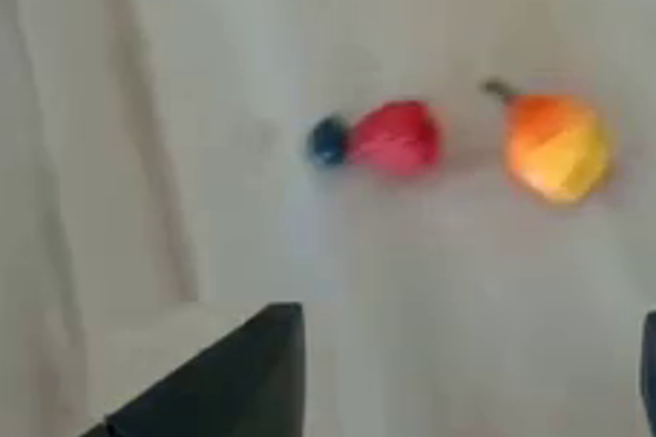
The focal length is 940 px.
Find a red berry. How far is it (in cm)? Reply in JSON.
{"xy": [398, 130], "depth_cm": 27.3}
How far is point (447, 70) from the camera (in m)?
0.294
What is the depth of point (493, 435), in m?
0.267
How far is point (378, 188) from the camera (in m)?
0.290
